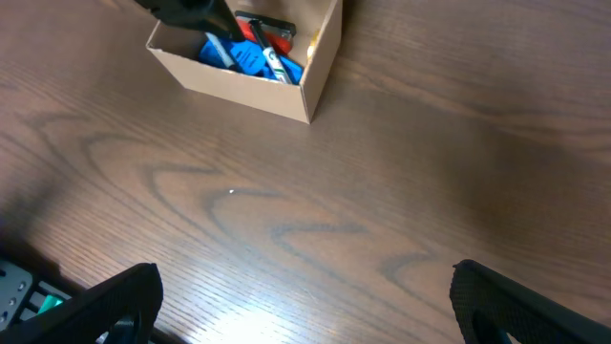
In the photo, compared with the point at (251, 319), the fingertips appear higher.
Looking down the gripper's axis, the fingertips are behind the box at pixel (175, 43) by 35.2 cm.
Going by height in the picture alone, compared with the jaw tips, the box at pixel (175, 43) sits higher.
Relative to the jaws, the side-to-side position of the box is 16.5 cm to the left.
